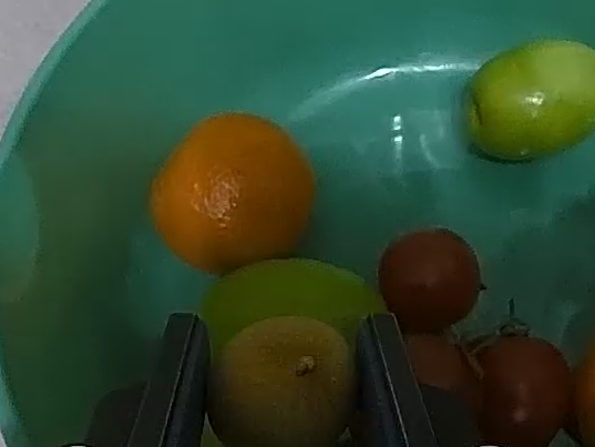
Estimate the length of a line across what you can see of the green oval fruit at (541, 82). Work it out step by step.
Real span ≈ 3.5 cm
Opposite edges: (541, 39), (541, 158)
Span in the image = 158 - 39 = 119 px
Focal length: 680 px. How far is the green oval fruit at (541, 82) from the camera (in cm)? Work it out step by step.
Distance = focal length × real span / span in the image = 680 × 3.5 / 119 = 20.0 cm
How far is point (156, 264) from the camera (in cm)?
18.7
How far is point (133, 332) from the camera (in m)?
0.174
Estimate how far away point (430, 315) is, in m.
0.168
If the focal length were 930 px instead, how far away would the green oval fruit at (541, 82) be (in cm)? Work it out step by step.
Distance = focal length × real span / span in the image = 930 × 3.5 / 119 = 27.4 cm
